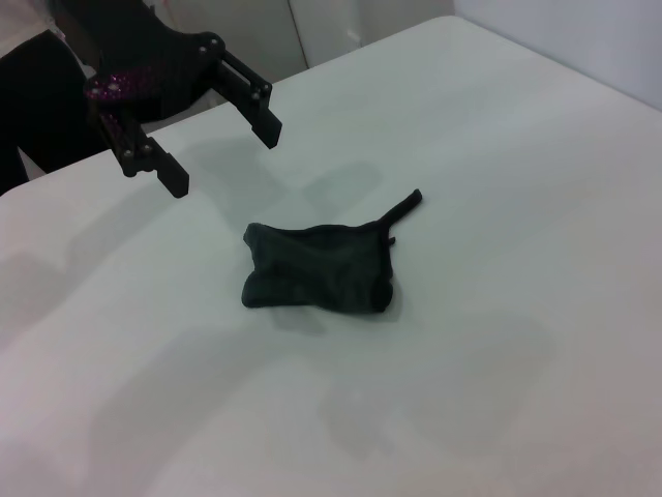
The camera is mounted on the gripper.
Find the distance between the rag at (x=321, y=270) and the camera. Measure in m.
0.441 metres from the camera.
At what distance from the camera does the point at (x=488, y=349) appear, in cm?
I'd say 39.2 centimetres.
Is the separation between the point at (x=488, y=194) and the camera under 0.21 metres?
No
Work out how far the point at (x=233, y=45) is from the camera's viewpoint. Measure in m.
1.752 metres, roughly.
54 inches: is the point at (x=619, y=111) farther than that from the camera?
No
